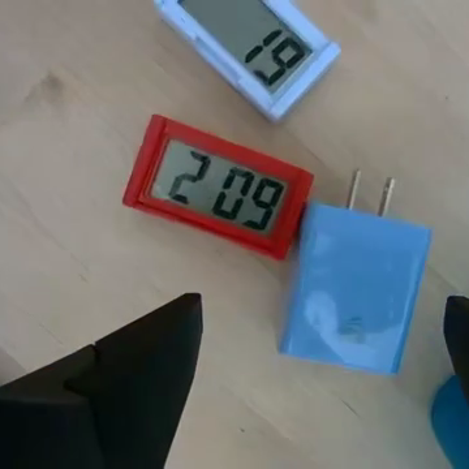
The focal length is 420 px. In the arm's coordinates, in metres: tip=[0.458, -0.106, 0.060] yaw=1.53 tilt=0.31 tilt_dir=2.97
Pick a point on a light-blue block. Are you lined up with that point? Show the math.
Light-blue block: at (364, 252)
Going straight down, the gripper lands at: (309, 292)
Gap right in the picture ≈ 0.018 m
Gap up in the picture ≈ 0.014 m
Picture right, in the arm's axes = (cos(yaw), sin(yaw)) = (cos(1.53), sin(1.53)) = (0.041, 0.999)
Picture up, in the arm's axes = (-sin(yaw), cos(yaw)) = (-0.999, 0.041)
Move = gap right × picture right + gap up × picture up = 0.018 × (0.041, 0.999) + 0.014 × (-0.999, 0.041) = (-0.013, 0.019) m
Target = tip + move = (0.458, -0.106) + (-0.013, 0.019) = (0.445, -0.087) m
Distance to move = √((-0.013)² + 0.019²) = 0.023 m
Lined up (within 0.02 m)? 0.023 ≥ 0.02, so no
